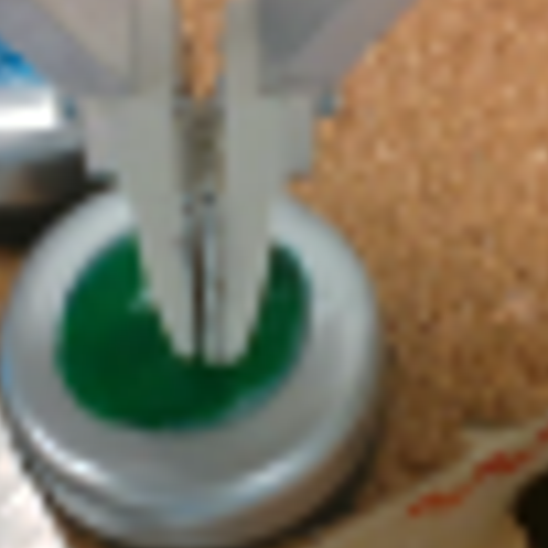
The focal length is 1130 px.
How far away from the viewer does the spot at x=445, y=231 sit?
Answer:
Around 241 mm.
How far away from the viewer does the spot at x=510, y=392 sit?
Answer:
Around 221 mm.
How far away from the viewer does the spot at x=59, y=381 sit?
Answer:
Around 184 mm.
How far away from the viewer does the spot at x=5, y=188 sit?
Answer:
Around 220 mm.
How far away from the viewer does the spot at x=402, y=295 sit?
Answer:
Around 233 mm.
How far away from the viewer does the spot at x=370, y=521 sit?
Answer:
Around 213 mm.
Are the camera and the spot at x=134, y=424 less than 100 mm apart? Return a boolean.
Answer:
False
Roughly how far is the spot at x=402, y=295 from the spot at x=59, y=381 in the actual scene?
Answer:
Around 80 mm.
